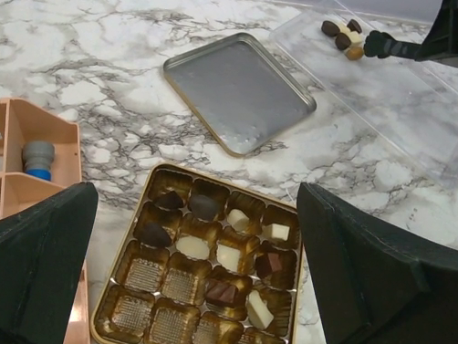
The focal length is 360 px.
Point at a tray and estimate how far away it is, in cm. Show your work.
Location: (152, 315)
Edge pixels: (120, 250), (296, 302)
Size in the image = √((296 − 120)² + (302 − 250)²) = 184 px
Real size ≈ 17.7 cm
Depth = focal length × real size ÷ size in the image = 360 × 17.7 ÷ 184 = 34.6 cm
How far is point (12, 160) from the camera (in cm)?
33.9
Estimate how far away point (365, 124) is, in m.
0.583
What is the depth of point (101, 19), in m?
0.556
